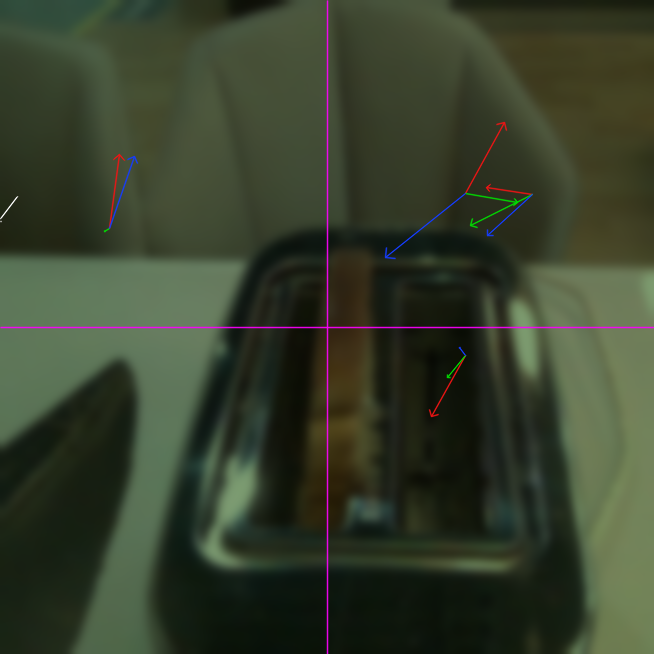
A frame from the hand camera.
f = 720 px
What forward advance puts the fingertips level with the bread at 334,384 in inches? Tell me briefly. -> About 5.3 in.
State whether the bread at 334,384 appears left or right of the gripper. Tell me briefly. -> It's left for the bread at 334,384.
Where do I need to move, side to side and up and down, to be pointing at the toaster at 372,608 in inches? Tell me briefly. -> Shift it 0.3 in to the left and 5.7 in down.
